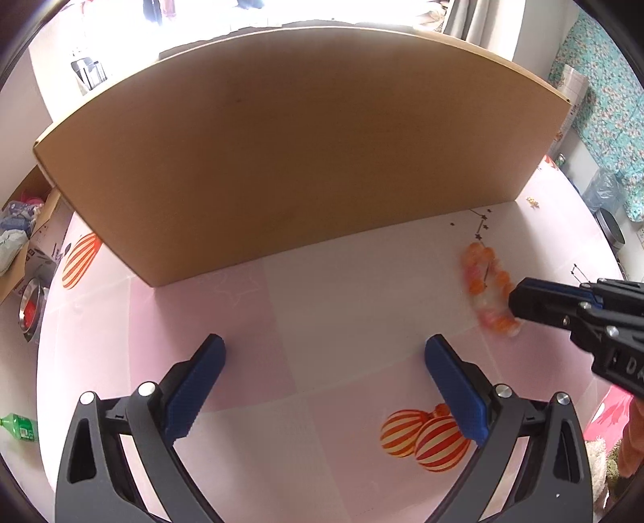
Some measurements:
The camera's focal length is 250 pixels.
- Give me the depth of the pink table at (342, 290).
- Around 12.5 centimeters.
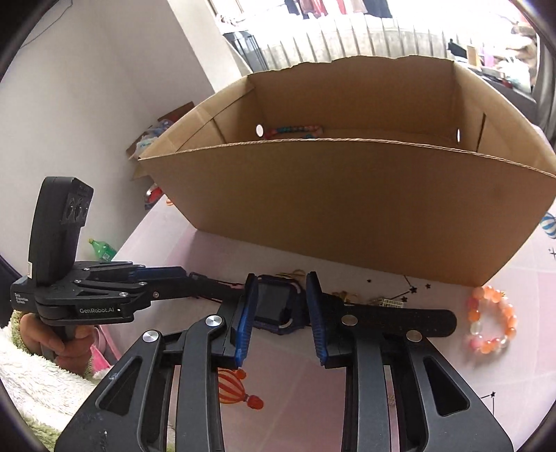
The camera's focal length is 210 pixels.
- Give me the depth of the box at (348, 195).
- Around 9.0 centimeters.
